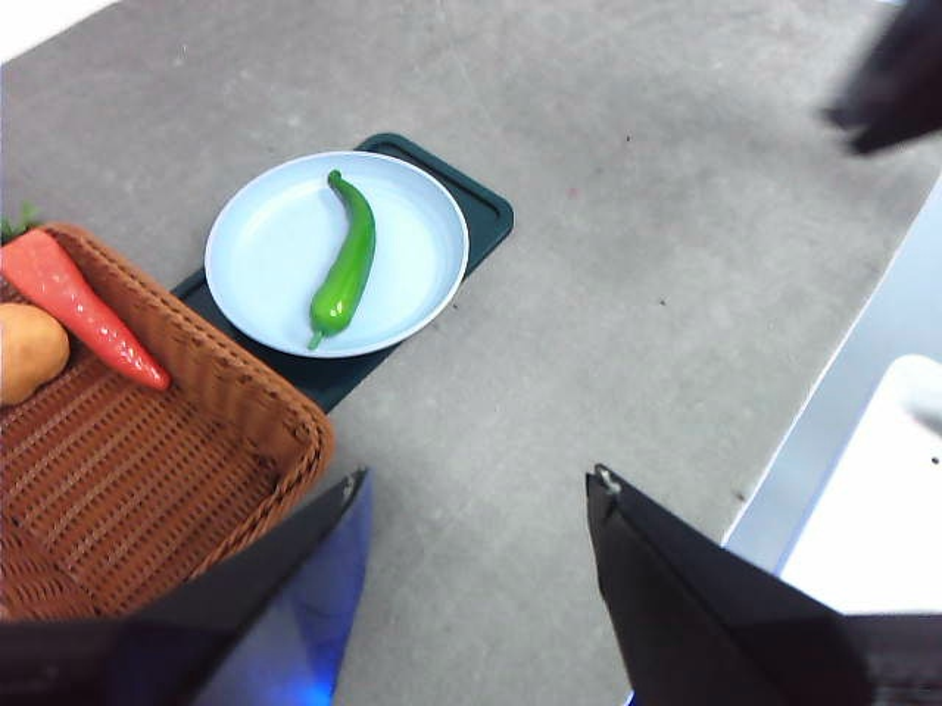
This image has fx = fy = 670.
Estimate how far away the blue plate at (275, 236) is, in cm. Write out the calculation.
True size ~ 20.1 cm
Edge pixels: (206, 254), (467, 254)
Size in pixels = 467 - 206 = 261 px
Depth = focal length * true size / size in pixels = 670 * 20.1 / 261 = 51.6 cm
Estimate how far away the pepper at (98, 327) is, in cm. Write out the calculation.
True size ~ 13.7 cm
Edge pixels: (12, 241), (160, 389)
Size in pixels = sqrt((160 - 12)**2 + (389 - 241)**2) = 209 px
Depth = focal length * true size / size in pixels = 670 * 13.7 / 209 = 43.9 cm
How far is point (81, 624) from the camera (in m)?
0.057
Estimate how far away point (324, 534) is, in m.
0.100
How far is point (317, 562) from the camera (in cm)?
9.7
